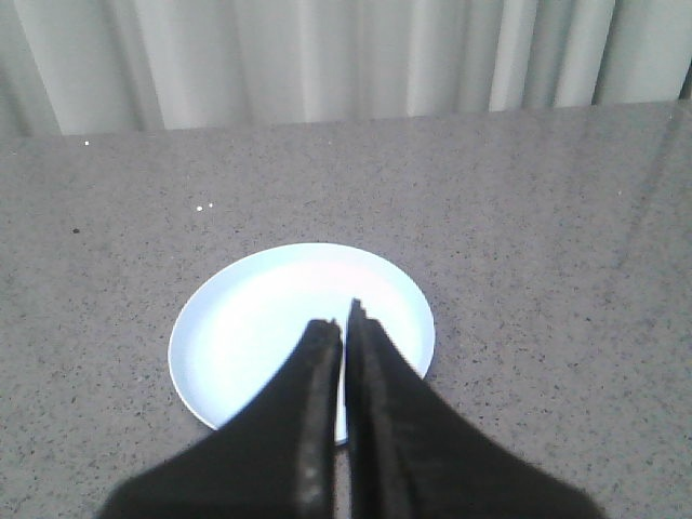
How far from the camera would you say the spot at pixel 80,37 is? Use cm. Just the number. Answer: 61.1
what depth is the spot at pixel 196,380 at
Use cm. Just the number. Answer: 36.1
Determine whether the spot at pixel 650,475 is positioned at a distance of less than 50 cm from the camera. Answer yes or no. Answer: Yes.
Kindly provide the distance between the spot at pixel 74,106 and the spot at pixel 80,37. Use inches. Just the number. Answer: 3.4
